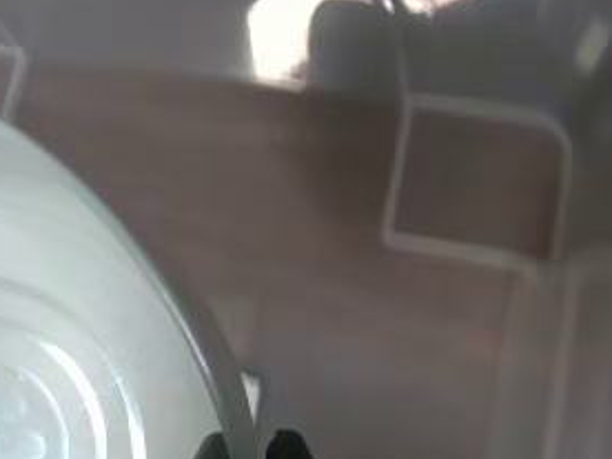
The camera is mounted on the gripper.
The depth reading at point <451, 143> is 335 millimeters.
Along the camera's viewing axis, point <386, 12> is 270 millimeters out.
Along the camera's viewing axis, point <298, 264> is 333 millimeters out.
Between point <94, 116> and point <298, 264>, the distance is 132 millimeters.
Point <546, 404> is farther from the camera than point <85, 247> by 190 millimeters.
